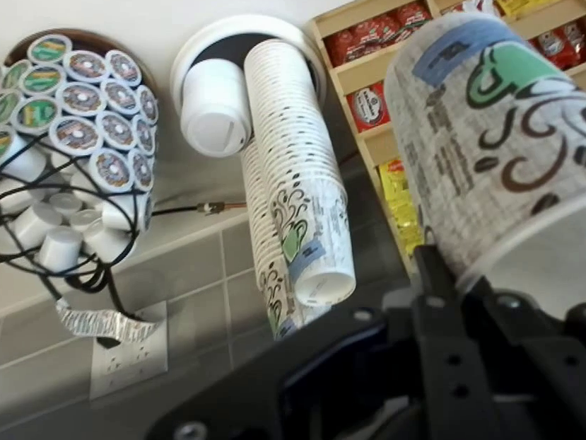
The cup near (x=511, y=110) appears at a camera distance of 14.4 cm.
The nearer to the camera, of the spot at pixel (x=549, y=255) and the spot at pixel (x=585, y=134), is the spot at pixel (x=585, y=134).
The spot at pixel (x=175, y=371) sits 75.6 cm from the camera.
Seen from the camera, the spot at pixel (x=550, y=129) lies at a depth of 13.3 cm.
The segment joining the cup near (x=511, y=110) and the spot at pixel (x=175, y=371) has a length of 69.8 cm.
From the camera's viewpoint, the closer of the spot at pixel (x=367, y=85) and the spot at pixel (x=453, y=230) is the spot at pixel (x=453, y=230).
